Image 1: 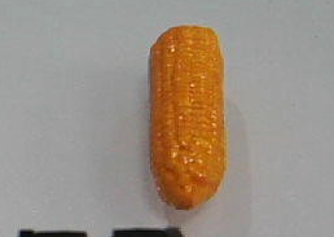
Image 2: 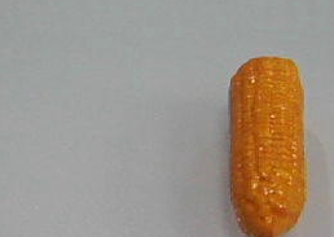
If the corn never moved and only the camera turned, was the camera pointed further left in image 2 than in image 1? Yes
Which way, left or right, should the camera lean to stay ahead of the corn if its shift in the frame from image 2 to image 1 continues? Left
